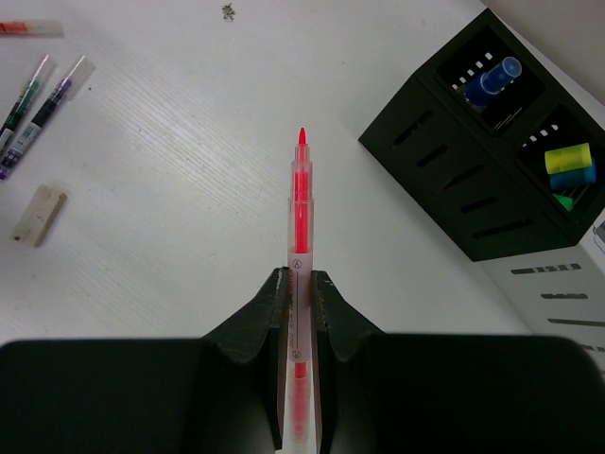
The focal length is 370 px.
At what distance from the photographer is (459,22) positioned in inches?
18.76

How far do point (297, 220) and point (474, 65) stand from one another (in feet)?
1.01

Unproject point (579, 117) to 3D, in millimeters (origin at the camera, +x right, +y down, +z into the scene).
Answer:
(239, -92, 314)

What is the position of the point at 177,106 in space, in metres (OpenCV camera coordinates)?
(-0.124, -0.121, 0.377)

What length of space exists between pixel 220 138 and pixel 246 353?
0.34 meters

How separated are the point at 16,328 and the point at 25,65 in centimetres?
24.5

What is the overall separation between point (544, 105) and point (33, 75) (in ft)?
1.52

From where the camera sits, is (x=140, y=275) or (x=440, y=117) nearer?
(x=440, y=117)

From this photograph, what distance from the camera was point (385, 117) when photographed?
35.0 cm

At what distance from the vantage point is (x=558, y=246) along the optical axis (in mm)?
303

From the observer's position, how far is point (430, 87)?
0.29m

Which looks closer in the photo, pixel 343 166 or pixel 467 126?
pixel 467 126

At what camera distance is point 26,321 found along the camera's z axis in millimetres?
313

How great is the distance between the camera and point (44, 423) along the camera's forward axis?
0.03m

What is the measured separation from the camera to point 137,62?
0.38 m

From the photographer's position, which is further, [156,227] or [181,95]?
[181,95]

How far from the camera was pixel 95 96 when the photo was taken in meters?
0.36

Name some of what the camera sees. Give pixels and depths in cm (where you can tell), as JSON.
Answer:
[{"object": "black two-compartment box", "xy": [454, 189], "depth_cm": 35.0}, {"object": "yellow highlighter", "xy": [567, 156], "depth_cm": 31.7}, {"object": "thin red pen", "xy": [301, 189]}, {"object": "blue-capped bottle", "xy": [492, 79], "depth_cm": 29.0}]
